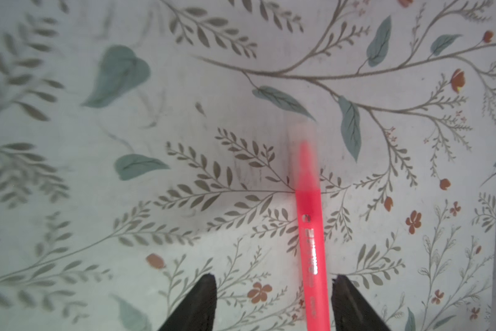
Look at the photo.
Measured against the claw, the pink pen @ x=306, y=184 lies right.
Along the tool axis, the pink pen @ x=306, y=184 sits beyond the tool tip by 2.0 in.
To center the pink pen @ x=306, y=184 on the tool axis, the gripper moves 0.8 in to the right and 0.8 in up.
